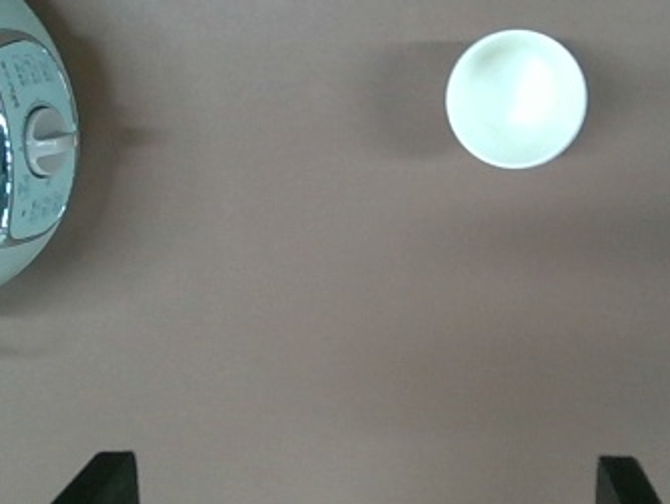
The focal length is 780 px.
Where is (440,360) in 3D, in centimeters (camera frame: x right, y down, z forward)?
(7.7, 7.8, 56.4)

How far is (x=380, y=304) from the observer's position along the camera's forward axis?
556 millimetres

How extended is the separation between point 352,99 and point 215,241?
5.48 inches

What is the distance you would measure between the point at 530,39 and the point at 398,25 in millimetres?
106

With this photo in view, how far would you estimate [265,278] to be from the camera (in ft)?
1.837

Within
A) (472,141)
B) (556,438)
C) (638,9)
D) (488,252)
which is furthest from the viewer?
(556,438)

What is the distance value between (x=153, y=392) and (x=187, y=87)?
0.228 m

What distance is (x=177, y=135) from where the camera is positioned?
0.536m

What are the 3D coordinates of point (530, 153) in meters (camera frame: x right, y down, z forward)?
(0.113, -0.057, 0.440)

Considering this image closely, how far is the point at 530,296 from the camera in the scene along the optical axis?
54.1 cm

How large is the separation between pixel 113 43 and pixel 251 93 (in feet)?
0.316

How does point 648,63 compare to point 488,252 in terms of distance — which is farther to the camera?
point 488,252

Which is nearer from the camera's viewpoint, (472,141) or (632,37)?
(472,141)

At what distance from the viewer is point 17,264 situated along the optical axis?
50.6 centimetres

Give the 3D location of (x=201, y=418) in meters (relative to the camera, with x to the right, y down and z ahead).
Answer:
(-0.098, 0.123, 0.600)

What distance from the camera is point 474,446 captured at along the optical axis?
58.2 centimetres

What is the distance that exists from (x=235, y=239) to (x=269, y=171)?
0.055 m

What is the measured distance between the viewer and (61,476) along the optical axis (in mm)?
629

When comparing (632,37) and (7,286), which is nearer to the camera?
(632,37)

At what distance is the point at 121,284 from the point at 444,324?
232 mm

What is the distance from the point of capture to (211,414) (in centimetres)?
59.8

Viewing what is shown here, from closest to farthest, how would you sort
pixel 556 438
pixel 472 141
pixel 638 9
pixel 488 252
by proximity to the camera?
pixel 472 141 < pixel 638 9 < pixel 488 252 < pixel 556 438

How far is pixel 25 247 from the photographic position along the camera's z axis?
490mm
